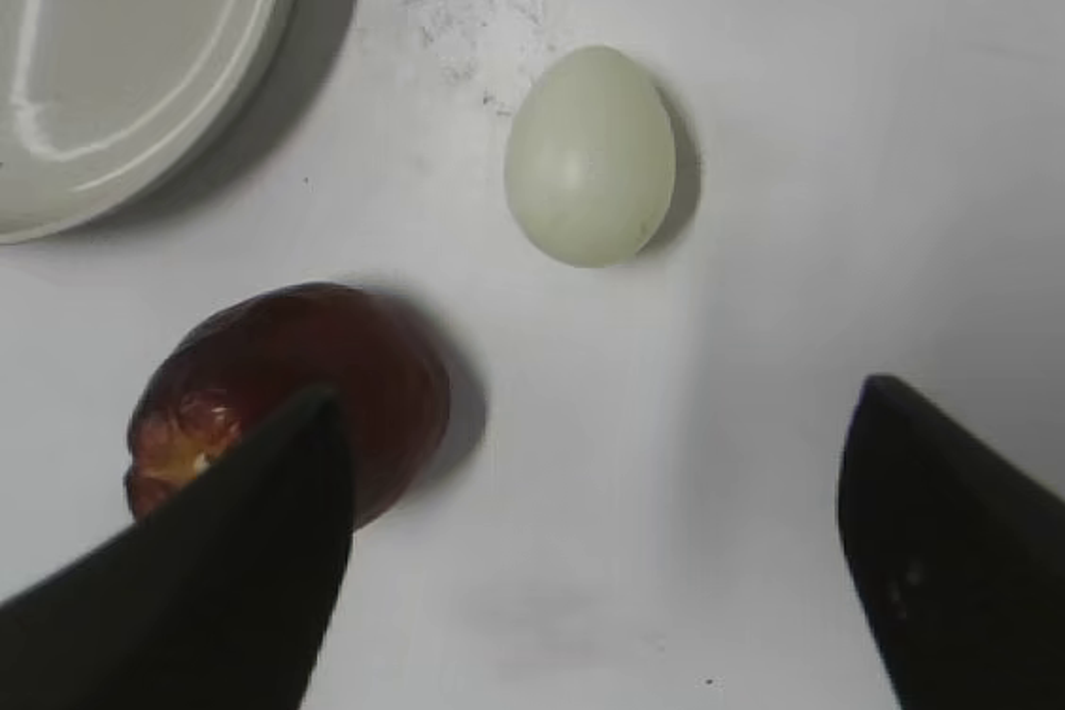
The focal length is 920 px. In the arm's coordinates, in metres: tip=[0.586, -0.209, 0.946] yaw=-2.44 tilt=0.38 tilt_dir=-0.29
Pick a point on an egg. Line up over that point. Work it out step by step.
Egg: at (590, 157)
Spot straight below the gripper: (703, 291)
Offset right in the picture ~ -0.025 m
Offset up in the picture ~ 0.040 m
Picture right, in the arm's axes = (cos(yaw), sin(yaw)) = (cos(-2.44), sin(-2.44)) = (-0.764, -0.645)
Picture up, in the arm's axes = (-sin(yaw), cos(yaw)) = (0.645, -0.764)
Move = offset right * picture right + offset up * picture up = -0.025 * (-0.764, -0.645) + 0.040 * (0.645, -0.764) = (0.045, -0.014) m
Target = tip + move = (0.586, -0.209) + (0.045, -0.014) = (0.631, -0.223) m
Distance to move = sqrt(0.045**2 + (-0.014)**2) = 0.047 m
Lined up to begin with (within 0.02 m)? 0.047 >= 0.02, so no
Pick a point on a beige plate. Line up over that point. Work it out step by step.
Beige plate: at (261, 51)
Spot straight below the gripper: (703, 291)
Offset right in the picture ~ -0.126 m
Offset up in the picture ~ 0.070 m
Picture right, in the arm's axes = (cos(yaw), sin(yaw)) = (cos(-2.44), sin(-2.44)) = (-0.764, -0.645)
Picture up, in the arm's axes = (-sin(yaw), cos(yaw)) = (0.645, -0.764)
Move = offset right * picture right + offset up * picture up = -0.126 * (-0.764, -0.645) + 0.070 * (0.645, -0.764) = (0.141, 0.028) m
Target = tip + move = (0.586, -0.209) + (0.141, 0.028) = (0.727, -0.181) m
Distance to move = sqrt(0.141**2 + 0.028**2) = 0.144 m
Lined up to begin with (within 0.02 m)? 0.144 >= 0.02, so no
